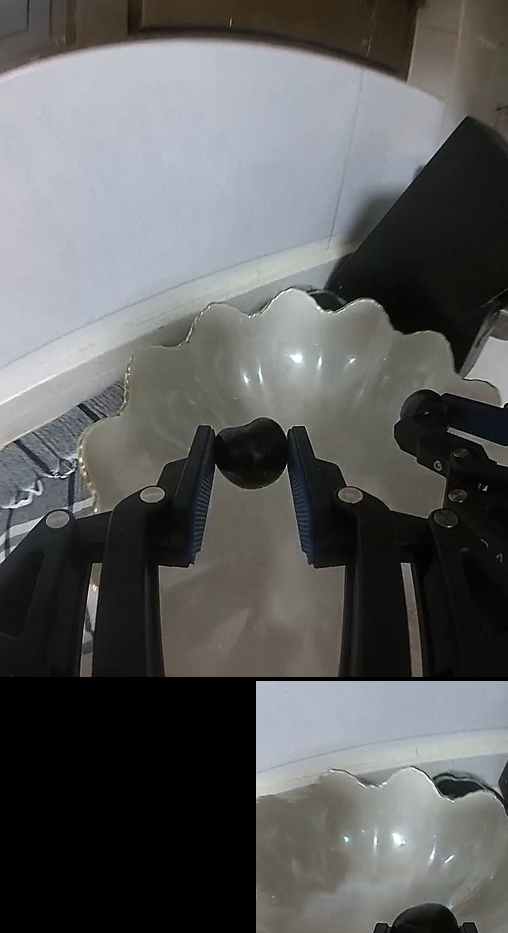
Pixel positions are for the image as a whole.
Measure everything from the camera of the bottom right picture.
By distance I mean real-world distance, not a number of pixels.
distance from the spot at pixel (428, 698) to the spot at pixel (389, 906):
7.0 inches
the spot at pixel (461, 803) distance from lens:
8.0 inches
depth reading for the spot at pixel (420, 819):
8.5 inches
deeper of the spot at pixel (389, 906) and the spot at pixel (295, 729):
the spot at pixel (295, 729)
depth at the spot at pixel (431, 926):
4.1 inches
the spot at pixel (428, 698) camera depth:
9.6 inches
